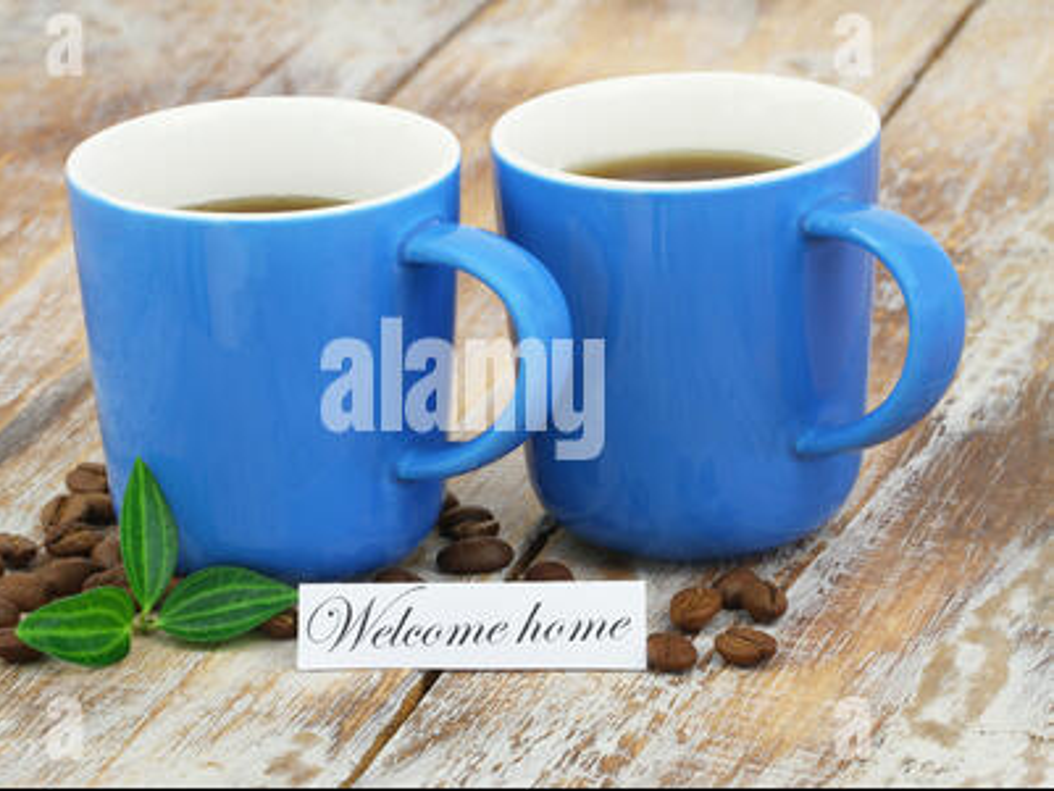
<question>Need depth of the white card from the camera.</question>
<answer>0.628 meters</answer>
<question>Could a parallel gripper set to 0.14 meters close around the blue ceramic mug at x=277, y=324?</question>
<answer>yes</answer>
<question>How far is the blue ceramic mug at x=277, y=324 from where the picture was taken?</question>
<answer>0.608 meters</answer>
<question>Between the two, the coffee bean at x=477, y=555 and the white card, which is the larger?</question>
<answer>the white card</answer>
<question>Judging from the image, how far is the blue ceramic mug at x=277, y=324 from the white card at x=474, y=626?</question>
<answer>0.071 meters</answer>
